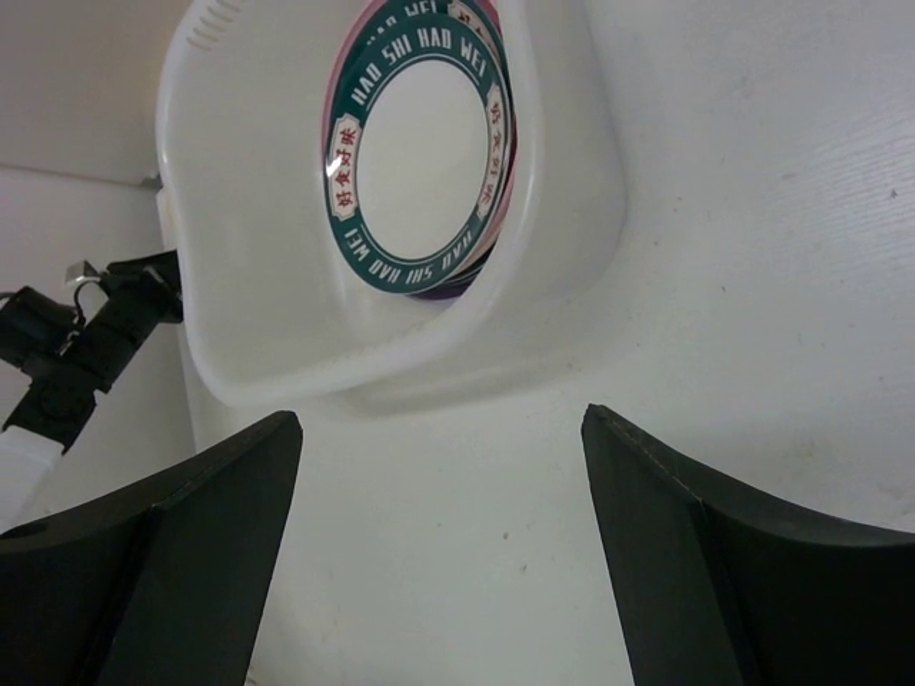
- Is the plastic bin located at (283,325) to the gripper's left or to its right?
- left
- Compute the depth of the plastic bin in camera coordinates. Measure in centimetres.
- roughly 47.3 centimeters
